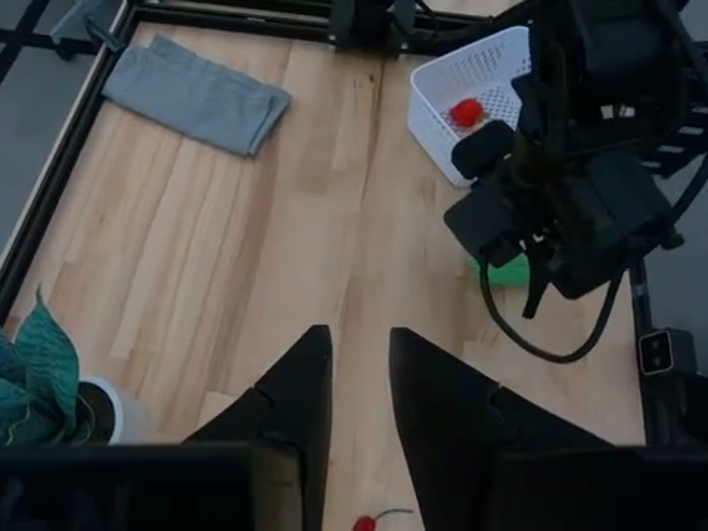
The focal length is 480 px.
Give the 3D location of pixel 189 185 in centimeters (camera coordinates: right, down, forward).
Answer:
(-21.8, -10.6, 61.6)

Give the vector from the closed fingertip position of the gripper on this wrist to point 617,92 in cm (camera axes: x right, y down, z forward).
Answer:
(16.2, -12.8, 20.0)

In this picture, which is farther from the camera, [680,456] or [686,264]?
[686,264]

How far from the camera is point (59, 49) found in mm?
1764

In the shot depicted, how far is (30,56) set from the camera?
176.1 cm

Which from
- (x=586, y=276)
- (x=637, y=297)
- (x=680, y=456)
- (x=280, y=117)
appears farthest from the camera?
(x=280, y=117)

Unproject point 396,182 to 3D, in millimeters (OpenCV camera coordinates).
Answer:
(54, -110, 642)

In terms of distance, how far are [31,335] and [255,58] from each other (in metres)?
0.549

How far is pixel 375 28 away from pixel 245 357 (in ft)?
1.675

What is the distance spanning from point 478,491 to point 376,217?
1.842ft

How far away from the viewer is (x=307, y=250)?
1.937 feet

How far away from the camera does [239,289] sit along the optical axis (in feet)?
1.843

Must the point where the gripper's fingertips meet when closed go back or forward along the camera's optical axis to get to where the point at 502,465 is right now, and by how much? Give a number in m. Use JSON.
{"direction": "back", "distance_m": 0.053}

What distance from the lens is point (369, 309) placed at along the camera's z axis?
1.855ft

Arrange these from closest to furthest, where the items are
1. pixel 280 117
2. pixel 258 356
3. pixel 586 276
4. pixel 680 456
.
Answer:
pixel 680 456 < pixel 586 276 < pixel 258 356 < pixel 280 117

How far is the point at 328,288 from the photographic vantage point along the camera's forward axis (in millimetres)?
572

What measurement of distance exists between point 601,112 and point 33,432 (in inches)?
18.40

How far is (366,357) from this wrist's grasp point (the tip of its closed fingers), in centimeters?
43.9

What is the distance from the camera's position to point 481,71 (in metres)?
0.678

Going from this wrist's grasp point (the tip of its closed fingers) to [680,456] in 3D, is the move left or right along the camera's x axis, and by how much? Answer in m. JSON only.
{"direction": "right", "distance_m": 0.023}

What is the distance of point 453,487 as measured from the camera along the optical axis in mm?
71

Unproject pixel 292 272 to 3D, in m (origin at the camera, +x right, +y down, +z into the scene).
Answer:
(-0.076, 0.008, 0.577)

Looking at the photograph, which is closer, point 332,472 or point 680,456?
point 680,456

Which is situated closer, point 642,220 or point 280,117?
point 642,220

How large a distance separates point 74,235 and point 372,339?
39.3cm

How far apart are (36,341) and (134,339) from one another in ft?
0.686

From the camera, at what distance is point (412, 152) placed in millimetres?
663
